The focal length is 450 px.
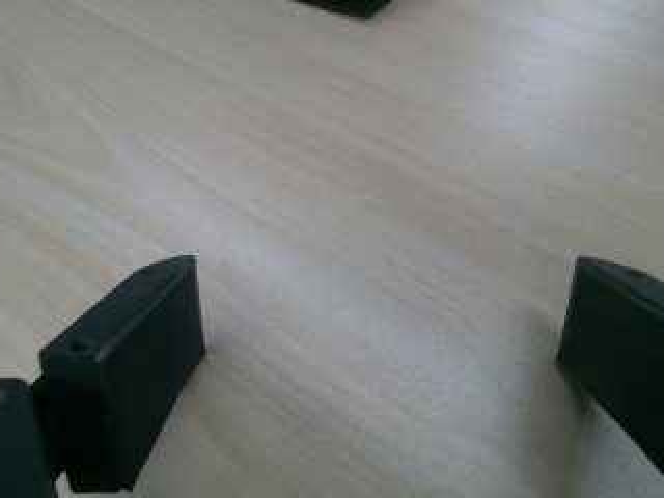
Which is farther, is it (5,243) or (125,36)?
(125,36)

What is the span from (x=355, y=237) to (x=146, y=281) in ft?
0.188

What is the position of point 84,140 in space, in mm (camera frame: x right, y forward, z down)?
(-75, 137, -33)

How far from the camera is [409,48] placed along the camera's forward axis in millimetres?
158

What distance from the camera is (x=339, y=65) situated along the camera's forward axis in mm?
154

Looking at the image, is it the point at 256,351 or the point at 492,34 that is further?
the point at 492,34

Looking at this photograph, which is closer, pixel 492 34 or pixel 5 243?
pixel 5 243

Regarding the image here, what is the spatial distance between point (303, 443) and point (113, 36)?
153mm

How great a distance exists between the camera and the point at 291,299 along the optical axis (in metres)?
0.111

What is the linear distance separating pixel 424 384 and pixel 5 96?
0.157 metres

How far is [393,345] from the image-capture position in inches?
4.17

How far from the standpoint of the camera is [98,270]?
0.115 metres

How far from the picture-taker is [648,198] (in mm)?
127

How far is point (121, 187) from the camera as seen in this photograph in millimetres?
128

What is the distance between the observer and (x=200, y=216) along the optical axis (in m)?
0.123

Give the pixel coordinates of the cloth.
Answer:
(345, 7)

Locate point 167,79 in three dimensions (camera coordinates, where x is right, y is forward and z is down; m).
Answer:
(-0.055, 0.150, -0.056)

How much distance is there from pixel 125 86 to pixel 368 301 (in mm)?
109
